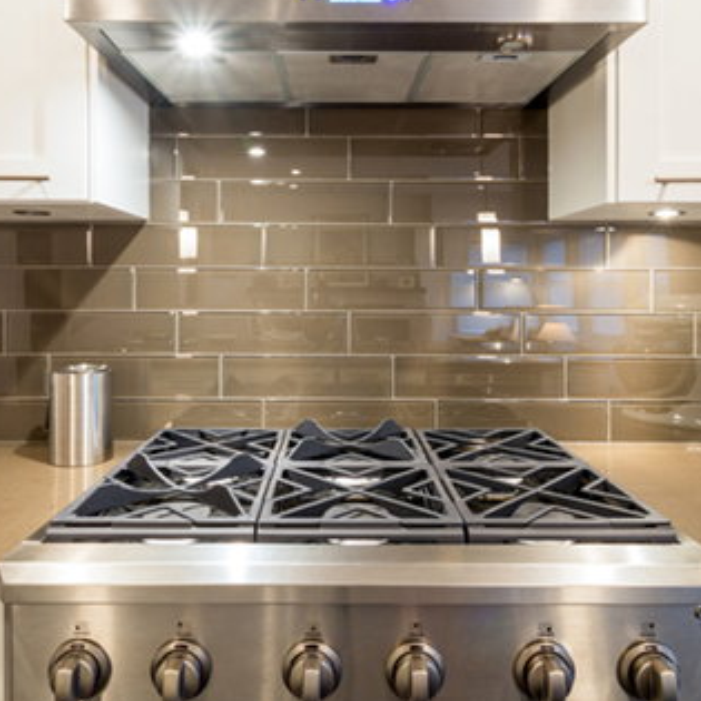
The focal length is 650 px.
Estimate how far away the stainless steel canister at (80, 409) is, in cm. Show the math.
Edges: (79, 363), (81, 466)
Actual size ≈ 22.0 cm
Size in pixels = √((81 - 79)² + (466 - 363)²) = 103 px
Distance = focal length · actual size / size in pixels = 650 · 22.0 / 103 = 138.8 cm
